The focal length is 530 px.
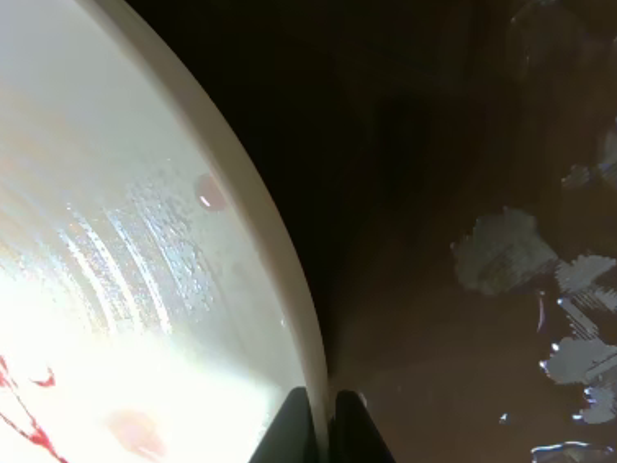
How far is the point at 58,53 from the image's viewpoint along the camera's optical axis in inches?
3.60

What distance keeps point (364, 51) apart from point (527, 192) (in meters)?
0.033

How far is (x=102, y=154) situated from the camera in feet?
0.319

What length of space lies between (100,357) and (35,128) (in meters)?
0.054

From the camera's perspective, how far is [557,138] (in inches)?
2.98

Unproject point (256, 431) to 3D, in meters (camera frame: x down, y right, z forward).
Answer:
(0.042, -0.011, 0.113)

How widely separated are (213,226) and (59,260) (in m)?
0.041

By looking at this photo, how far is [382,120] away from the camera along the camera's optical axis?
0.084 metres

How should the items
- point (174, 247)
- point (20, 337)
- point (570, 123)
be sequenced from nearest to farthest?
point (570, 123) → point (174, 247) → point (20, 337)

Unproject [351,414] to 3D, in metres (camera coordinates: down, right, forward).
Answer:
(0.028, 0.006, 0.081)

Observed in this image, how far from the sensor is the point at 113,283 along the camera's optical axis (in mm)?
111

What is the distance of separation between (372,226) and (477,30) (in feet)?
0.117

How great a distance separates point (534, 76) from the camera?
7.3 cm

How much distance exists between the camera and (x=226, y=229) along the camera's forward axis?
0.095 m

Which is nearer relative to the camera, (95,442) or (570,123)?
(570,123)

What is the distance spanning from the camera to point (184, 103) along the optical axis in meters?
0.086

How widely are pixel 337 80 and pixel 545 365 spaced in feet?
0.198

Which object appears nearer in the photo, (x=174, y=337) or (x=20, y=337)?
(x=174, y=337)

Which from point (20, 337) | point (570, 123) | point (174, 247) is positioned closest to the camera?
point (570, 123)

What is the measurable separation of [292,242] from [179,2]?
45mm

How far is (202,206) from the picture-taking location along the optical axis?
0.095m

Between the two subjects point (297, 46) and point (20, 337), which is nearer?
point (297, 46)

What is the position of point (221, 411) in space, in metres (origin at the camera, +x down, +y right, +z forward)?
(0.038, -0.018, 0.115)
